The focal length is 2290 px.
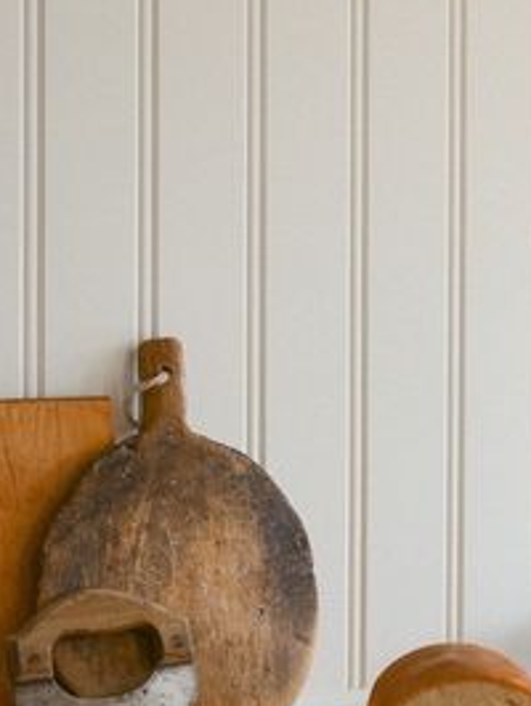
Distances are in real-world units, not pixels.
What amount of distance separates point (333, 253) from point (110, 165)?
26 cm

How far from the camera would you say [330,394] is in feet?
7.76

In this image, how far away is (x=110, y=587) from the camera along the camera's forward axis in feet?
7.13

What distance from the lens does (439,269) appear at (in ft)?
7.96

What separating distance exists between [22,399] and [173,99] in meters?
0.34

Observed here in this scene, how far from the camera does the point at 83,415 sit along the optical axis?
2.21m

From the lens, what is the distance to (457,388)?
2436mm

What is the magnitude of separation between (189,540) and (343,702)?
0.29 m

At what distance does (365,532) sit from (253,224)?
0.34 metres

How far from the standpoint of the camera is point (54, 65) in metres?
2.23

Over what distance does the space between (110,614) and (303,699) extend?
32 centimetres

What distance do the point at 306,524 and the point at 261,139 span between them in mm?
395

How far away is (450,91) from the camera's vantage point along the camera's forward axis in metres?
2.43

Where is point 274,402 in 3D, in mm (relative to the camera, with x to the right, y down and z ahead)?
(9, 50, 2334)

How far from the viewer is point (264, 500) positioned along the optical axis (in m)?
2.26

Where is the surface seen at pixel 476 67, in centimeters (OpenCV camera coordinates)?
(22, -30, 244)

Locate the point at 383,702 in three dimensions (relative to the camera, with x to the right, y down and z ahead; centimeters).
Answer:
(9, 26, 169)

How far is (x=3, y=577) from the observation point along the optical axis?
7.11 ft
